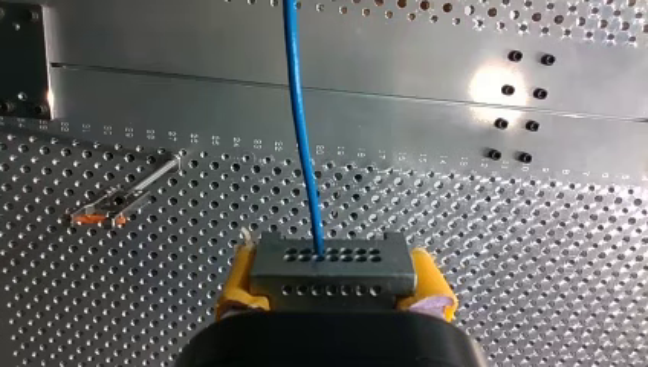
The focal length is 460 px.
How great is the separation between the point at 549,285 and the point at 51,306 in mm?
527

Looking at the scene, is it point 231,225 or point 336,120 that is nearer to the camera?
point 336,120

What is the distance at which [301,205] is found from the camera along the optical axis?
1.507 ft

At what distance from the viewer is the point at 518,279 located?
1.590ft

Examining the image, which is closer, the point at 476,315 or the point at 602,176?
the point at 602,176

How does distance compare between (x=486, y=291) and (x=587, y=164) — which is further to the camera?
(x=486, y=291)

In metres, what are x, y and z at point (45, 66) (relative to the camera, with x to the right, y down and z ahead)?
(-0.250, -0.116, 0.411)

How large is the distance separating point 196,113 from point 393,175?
19.6 centimetres

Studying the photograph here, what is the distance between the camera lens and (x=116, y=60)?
0.415 m

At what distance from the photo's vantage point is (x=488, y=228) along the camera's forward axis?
468mm

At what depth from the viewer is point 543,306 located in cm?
49.5

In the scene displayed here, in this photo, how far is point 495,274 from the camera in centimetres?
48.3

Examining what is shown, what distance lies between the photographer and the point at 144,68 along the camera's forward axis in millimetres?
417

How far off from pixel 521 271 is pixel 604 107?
7.00 inches

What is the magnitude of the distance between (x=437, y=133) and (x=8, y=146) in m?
0.407

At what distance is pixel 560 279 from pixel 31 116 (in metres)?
0.543

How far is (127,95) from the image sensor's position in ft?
1.392

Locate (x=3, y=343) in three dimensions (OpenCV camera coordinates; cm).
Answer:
(-35.2, 16.0, 50.1)

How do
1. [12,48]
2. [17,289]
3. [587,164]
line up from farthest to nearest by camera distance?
[17,289] → [587,164] → [12,48]

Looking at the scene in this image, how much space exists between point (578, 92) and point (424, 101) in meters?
0.142

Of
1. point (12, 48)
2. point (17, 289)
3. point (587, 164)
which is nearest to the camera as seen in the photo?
point (12, 48)

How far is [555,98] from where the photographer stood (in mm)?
429

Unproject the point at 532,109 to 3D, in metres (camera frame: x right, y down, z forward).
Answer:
(0.193, -0.081, 0.432)
